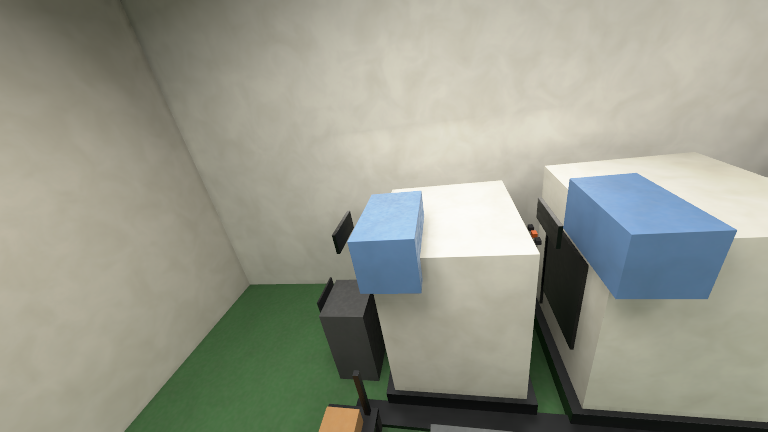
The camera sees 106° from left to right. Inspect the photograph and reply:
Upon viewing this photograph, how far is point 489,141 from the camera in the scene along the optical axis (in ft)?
11.086

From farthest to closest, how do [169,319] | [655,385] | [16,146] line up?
[169,319] → [16,146] → [655,385]

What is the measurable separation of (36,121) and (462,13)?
4.048m

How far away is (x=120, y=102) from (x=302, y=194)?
222.8 centimetres

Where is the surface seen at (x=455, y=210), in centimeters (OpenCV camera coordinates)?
(64.8, -5.0, 264.3)

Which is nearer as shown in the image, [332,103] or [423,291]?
[423,291]

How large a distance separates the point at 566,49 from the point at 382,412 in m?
3.968

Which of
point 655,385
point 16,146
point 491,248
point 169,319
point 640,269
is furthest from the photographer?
point 169,319

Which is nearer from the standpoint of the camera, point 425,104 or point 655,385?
point 655,385

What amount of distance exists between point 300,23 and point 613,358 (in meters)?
4.180

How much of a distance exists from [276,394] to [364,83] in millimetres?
3609

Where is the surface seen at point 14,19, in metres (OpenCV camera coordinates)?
(-3.177, -1.689, 2.508)

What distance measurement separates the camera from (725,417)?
2223mm

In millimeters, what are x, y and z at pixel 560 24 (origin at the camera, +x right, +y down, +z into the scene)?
(1683, -1826, 2781)

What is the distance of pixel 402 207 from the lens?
2287mm

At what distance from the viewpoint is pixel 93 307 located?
2.924m

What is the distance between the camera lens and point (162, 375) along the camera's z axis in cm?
355.6

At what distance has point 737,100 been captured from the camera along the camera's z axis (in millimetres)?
2819

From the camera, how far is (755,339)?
1873mm

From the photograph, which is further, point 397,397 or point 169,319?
point 169,319

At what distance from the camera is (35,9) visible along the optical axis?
2.643 m

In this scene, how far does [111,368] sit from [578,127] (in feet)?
18.258

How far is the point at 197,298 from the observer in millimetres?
4106
